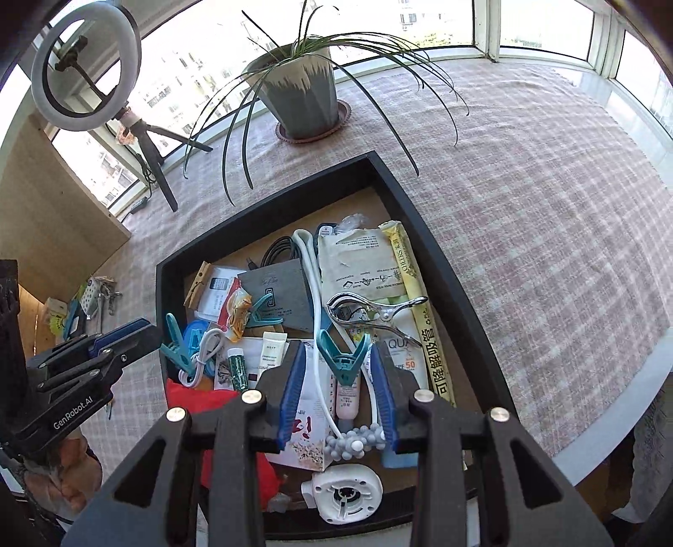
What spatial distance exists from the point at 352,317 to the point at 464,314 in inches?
4.28

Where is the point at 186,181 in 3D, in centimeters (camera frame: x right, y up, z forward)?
(-33.8, 22.1, 47.7)

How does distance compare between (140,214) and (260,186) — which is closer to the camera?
(260,186)

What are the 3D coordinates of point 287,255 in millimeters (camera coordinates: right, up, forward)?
(-63, 31, 318)

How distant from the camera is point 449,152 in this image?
1.115ft

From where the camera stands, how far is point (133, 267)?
0.428m

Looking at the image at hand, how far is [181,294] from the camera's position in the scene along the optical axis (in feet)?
1.150

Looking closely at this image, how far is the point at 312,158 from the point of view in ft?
1.297

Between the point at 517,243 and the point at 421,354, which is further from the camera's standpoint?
the point at 517,243

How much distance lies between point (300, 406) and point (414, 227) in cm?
20.9

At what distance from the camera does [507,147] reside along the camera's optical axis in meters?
0.322

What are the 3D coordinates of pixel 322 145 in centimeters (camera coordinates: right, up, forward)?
(-2.5, 23.2, 40.2)

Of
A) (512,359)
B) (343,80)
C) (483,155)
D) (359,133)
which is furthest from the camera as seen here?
(343,80)

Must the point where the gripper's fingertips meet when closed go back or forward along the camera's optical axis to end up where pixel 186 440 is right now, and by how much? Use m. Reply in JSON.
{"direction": "back", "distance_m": 0.076}

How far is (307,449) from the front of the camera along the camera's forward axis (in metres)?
0.208

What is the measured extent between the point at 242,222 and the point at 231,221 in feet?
0.051

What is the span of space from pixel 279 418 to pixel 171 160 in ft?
2.317

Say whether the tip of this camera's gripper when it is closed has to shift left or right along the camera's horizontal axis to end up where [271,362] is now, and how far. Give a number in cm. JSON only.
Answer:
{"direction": "left", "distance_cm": 6.6}

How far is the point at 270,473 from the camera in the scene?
0.617ft

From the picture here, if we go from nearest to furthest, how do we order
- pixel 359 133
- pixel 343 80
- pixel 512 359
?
pixel 512 359 → pixel 359 133 → pixel 343 80

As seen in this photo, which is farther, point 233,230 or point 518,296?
point 233,230

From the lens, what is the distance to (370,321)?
249 millimetres

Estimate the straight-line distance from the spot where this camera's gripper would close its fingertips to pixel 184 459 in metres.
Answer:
0.093

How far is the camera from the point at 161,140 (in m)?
0.467

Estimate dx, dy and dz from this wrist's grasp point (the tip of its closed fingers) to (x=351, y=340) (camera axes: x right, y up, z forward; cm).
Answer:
(1.2, -2.3, 12.3)

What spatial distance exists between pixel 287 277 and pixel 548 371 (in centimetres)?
32.3

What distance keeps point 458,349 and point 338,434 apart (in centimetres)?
14.5
